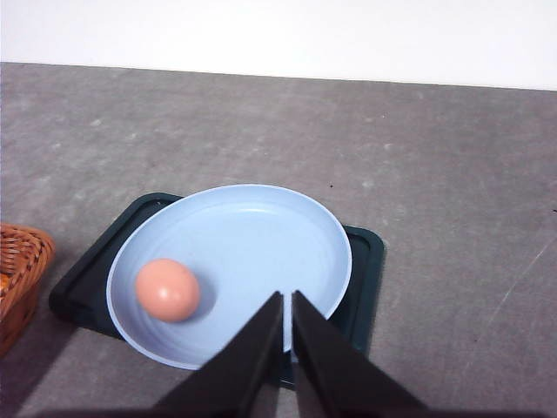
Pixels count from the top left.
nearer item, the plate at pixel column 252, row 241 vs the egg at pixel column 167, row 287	egg
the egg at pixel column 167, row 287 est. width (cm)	5.0
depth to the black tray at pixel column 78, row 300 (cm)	33.7
